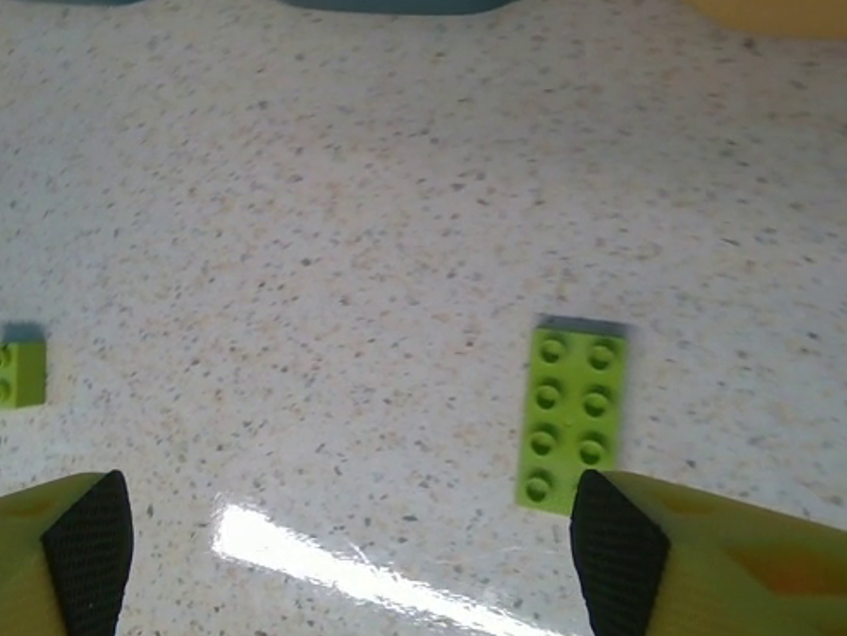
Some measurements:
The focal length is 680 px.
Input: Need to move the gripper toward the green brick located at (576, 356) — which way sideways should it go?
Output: right
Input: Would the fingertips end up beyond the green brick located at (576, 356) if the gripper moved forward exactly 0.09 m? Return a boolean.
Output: false
